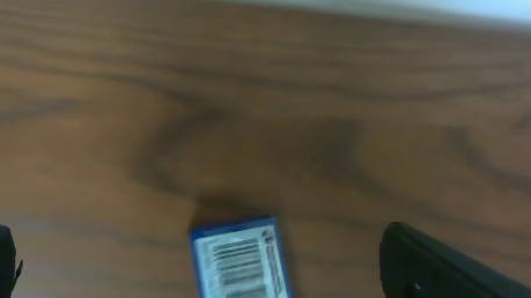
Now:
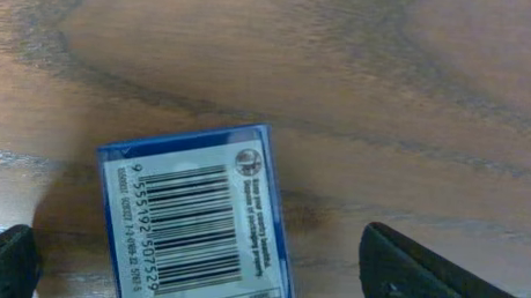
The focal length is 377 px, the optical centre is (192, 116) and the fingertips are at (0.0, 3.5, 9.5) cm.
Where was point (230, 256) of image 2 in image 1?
[262, 287]
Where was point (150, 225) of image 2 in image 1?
[220, 271]
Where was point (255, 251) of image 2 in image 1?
[273, 283]
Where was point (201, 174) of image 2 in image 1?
[245, 243]
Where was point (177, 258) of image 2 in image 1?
[235, 289]
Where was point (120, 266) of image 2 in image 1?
[206, 294]
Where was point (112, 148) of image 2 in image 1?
[199, 232]
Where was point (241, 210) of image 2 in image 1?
[265, 262]
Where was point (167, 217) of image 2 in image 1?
[228, 267]
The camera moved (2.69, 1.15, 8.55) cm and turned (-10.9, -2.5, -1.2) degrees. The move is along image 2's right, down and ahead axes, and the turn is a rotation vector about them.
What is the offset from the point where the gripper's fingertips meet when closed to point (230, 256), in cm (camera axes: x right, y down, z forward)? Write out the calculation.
In image 1: (262, 287)
Lens distortion: small
Corrected for the turn = (262, 287) rotated by (10.9, 2.5, 1.2) degrees = (271, 209)
Parallax in y = 209 - 256 = -47 px
Pixels from centre = 209 - 116 = 93 px
Depth = (focal length × move down - pixels from centre × move ahead) / parallax = (377 × 1.15 - 93 × 8.55) / (-47) = (433.55 - 795.15) / (-47) = -361.6 / (-47) = 7.7 cm
Right of the camera = (x - centre x) × depth / focal length = (230 - 192) × 7.7 / 377 = 0.8 cm
Down from the camera = (y - centre y) × depth / focal length = (256 - 116) × 7.7 / 377 = 2.9 cm
From the fingertips = (right, down, depth) - fingertips = (0.8, 2.9, 7.7) - (0.0, 3.5, 9.5) = (0.8, -0.6, -1.8) cm
Between the fingers? maybe
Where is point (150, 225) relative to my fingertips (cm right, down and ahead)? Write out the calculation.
In image 1: (220, 271)
Lens distortion: small
Corrected for the turn = (220, 271) rotated by (10.9, 2.5, 1.2) degrees = (232, 193)
Parallax in x = 232 - 150 = 82 px
Pixels from centre = 232 - 192 = 40 px
Depth = (focal length × move right - pixels from centre × move ahead) / parallax = (377 × 2.69 - 40 × 8.55) / 82 = (1014.13 - 342) / 82 = 672.13 / 82 = 8.2 cm
Right of the camera = (x - centre x) × depth / focal length = (150 - 192) × 8.2 / 377 = -0.9 cm
Down from the camera = (y - centre y) × depth / focal length = (225 - 116) × 8.2 / 377 = 2.4 cm
From the fingertips = (right, down, depth) - fingertips = (-0.9, 2.4, 8.2) - (0.0, 3.5, 9.5) = (-0.9, -1.1, -1.3) cm
Between the fingers? maybe
